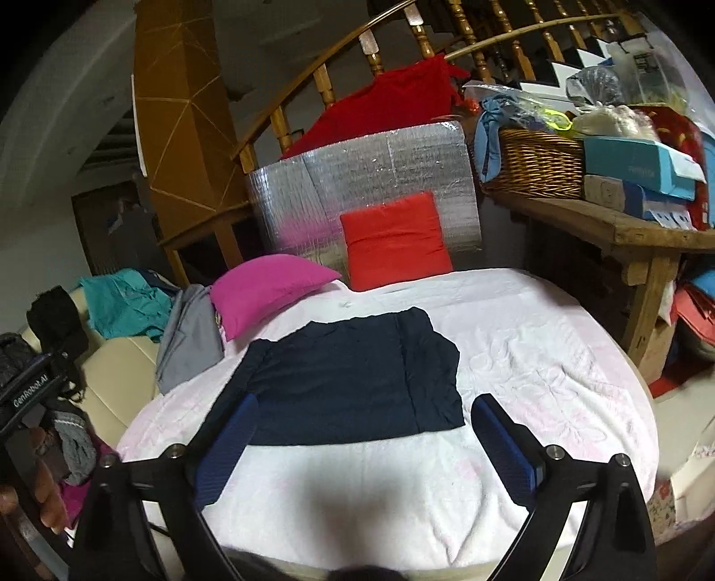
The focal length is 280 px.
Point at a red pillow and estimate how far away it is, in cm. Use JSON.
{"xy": [396, 242], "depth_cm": 104.7}
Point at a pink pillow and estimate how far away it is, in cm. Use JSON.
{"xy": [262, 285], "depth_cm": 80.1}
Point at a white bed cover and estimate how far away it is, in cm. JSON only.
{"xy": [425, 501], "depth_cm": 30.1}
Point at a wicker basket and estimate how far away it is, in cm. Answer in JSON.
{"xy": [540, 164], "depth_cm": 58.6}
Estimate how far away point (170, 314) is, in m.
0.842
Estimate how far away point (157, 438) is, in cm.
50.5
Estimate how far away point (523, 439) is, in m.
0.076
